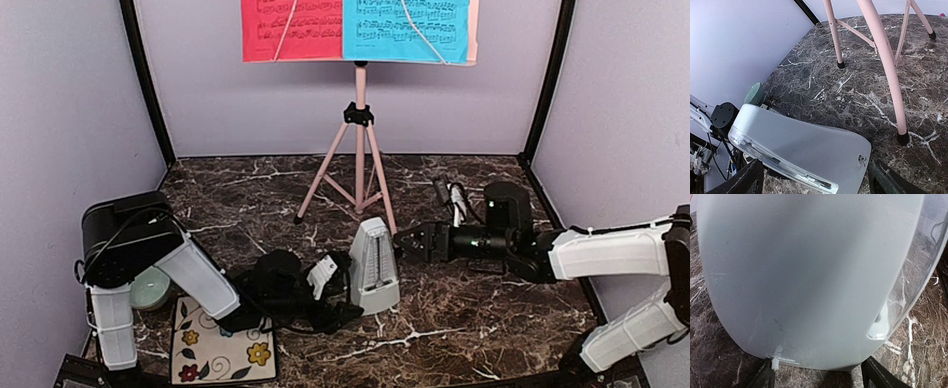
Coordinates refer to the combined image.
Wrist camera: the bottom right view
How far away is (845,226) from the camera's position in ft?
0.119

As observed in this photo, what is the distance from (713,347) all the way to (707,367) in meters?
0.020

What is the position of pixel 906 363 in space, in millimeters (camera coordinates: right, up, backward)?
(96, -76, -110)

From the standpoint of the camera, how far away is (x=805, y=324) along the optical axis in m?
0.061

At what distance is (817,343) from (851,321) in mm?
24

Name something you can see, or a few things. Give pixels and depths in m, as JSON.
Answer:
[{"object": "metronome", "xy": [811, 275], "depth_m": 0.046}]

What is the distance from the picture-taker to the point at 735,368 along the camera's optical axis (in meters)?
0.088

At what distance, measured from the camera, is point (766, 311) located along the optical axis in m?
0.058

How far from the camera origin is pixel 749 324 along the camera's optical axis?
0.065 meters

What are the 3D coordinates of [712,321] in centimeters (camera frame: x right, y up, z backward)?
(-10.1, -2.9, -10.8)

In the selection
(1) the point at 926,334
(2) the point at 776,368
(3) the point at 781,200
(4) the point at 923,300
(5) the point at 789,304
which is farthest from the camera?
(4) the point at 923,300

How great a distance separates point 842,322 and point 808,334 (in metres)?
0.018

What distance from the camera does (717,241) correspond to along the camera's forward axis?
1.58 inches

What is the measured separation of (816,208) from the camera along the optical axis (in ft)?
0.112

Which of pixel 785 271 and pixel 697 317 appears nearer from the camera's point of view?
pixel 785 271

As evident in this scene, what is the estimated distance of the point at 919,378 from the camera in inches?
3.91

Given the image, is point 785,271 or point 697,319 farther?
point 697,319

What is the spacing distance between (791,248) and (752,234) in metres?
0.014
